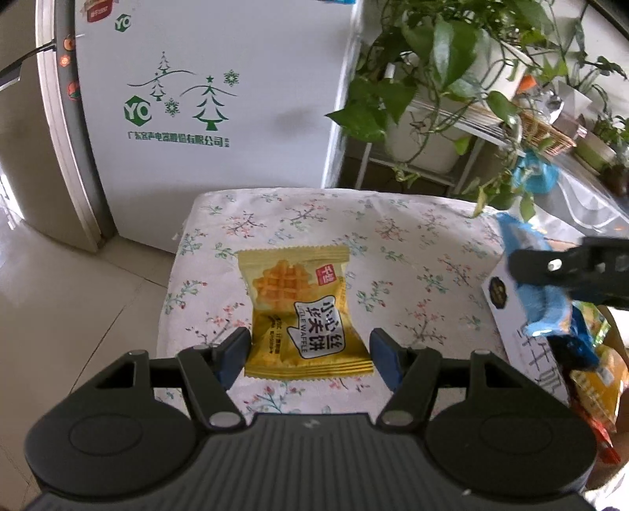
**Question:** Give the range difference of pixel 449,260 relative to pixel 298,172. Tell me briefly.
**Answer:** My estimate is -0.059 meters.

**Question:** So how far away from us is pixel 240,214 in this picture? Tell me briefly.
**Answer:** I'd say 0.378 meters.

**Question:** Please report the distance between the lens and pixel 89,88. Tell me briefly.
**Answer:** 0.363 meters from the camera.

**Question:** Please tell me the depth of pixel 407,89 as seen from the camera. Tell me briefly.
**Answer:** 0.322 meters from the camera.

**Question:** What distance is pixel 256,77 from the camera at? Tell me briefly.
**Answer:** 0.327 meters from the camera.

